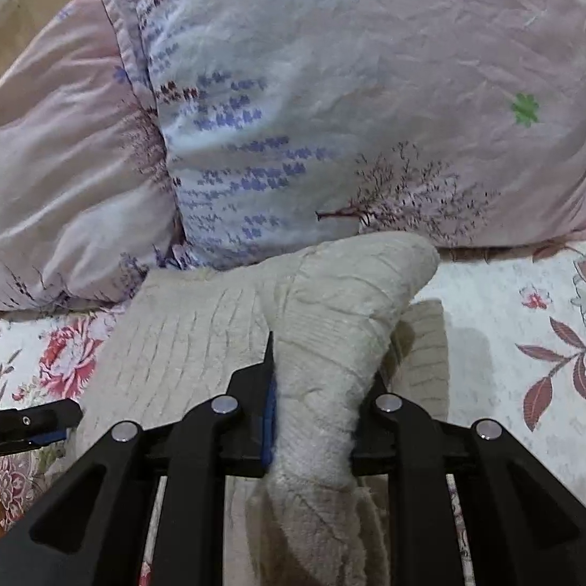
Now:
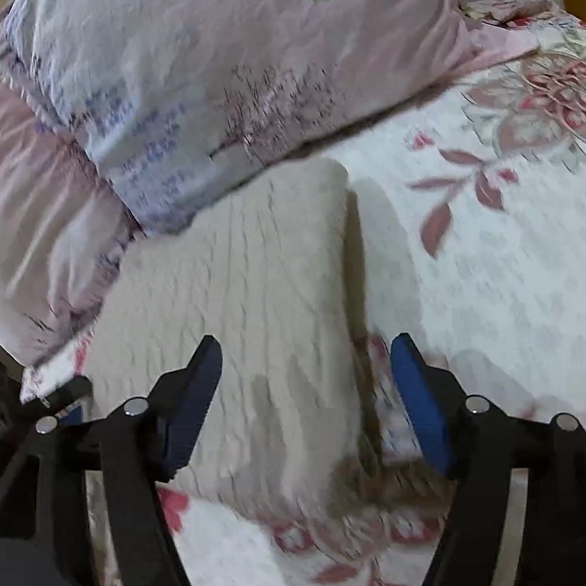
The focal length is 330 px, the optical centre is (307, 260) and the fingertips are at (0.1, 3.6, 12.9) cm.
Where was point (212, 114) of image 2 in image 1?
[350, 176]
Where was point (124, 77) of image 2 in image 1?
[268, 78]
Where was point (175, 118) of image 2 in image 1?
[304, 158]
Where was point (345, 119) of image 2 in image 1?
[469, 242]
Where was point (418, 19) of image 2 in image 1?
[573, 178]
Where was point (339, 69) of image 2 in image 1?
[499, 199]
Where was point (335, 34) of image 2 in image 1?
[515, 164]
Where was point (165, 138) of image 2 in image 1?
[279, 172]
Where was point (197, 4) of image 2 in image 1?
[404, 50]
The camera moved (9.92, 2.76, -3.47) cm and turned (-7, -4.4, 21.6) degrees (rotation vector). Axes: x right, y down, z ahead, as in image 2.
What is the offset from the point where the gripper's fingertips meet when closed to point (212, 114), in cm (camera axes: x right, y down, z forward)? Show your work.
Match in image 1: (350, 176)
Lens distortion: too large to triangulate
Depth: about 25.5 cm
Right of the camera: about -8.2 cm
Down from the camera: about -12.6 cm
Offset = (right, down, depth) - fingertips = (-8.2, -12.6, 25.5) - (0.1, 3.6, 12.9) = (-8.3, -16.2, 12.6) cm
Would closing now pinch that exact spot? no
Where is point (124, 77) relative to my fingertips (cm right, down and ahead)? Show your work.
Match in image 1: (268, 78)
Lens distortion: too large to triangulate
Depth: about 22.2 cm
Right of the camera: about -16.0 cm
Down from the camera: about -15.9 cm
Offset = (right, down, depth) - fingertips = (-16.0, -15.9, 22.2) - (0.1, 3.6, 12.9) = (-16.1, -19.5, 9.3) cm
Would closing now pinch that exact spot? no
